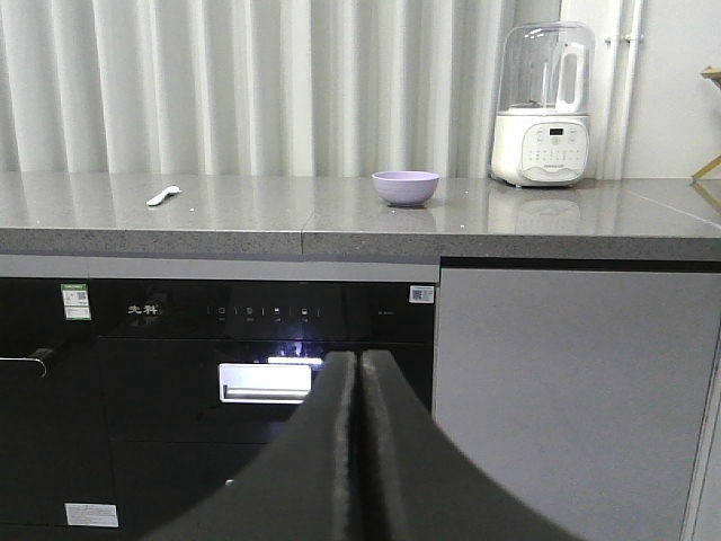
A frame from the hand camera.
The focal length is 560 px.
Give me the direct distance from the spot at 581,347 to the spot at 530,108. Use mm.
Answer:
613
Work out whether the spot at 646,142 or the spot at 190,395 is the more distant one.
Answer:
spot at 646,142
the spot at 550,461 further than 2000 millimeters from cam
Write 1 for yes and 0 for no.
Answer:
0
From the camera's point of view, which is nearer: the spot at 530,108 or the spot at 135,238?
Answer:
spot at 135,238
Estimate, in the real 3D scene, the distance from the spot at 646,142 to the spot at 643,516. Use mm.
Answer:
900
